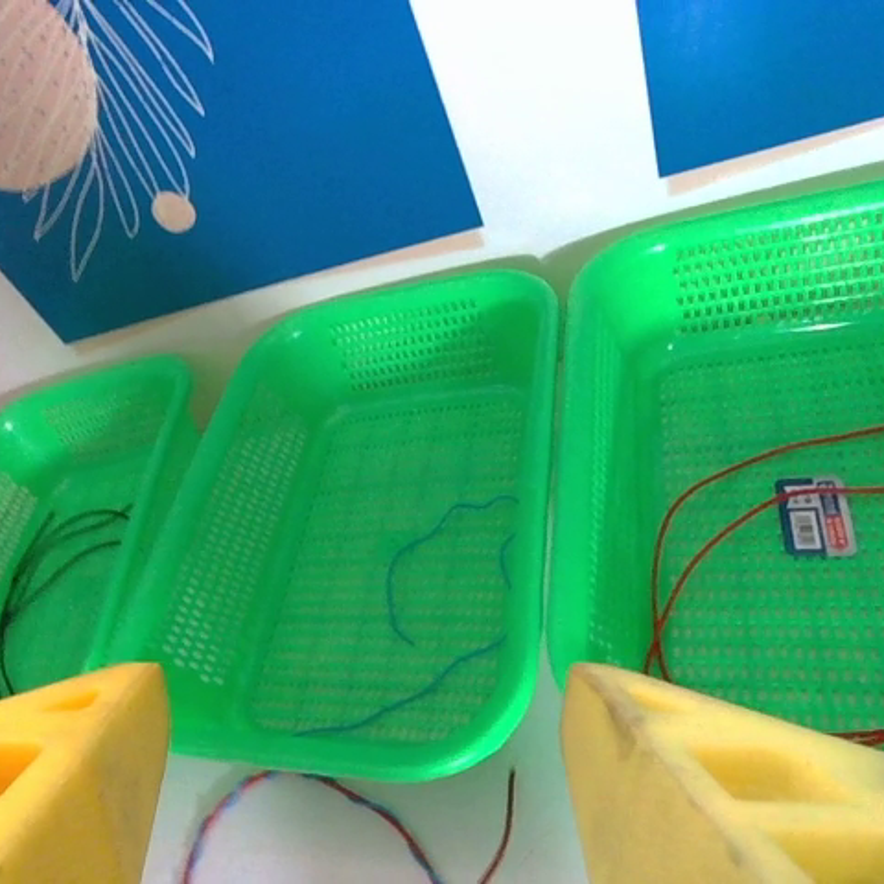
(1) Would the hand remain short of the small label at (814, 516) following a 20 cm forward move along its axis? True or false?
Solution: True
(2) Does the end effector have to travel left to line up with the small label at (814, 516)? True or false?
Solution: False
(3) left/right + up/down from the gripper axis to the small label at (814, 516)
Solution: Right by 26.5 cm, then down by 15.6 cm
